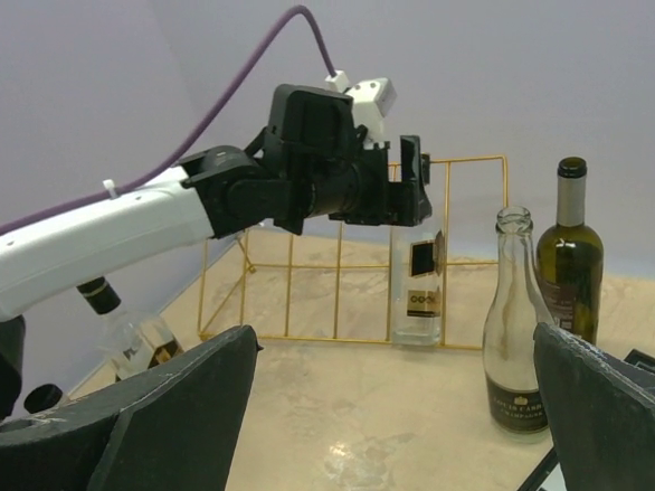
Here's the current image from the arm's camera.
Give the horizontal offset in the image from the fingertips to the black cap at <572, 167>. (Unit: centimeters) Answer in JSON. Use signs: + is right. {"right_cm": 17.8}
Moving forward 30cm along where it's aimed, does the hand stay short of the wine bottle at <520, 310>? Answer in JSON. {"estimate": false}
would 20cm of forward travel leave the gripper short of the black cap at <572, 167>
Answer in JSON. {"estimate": true}
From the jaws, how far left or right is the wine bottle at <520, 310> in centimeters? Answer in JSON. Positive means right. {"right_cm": 12.1}
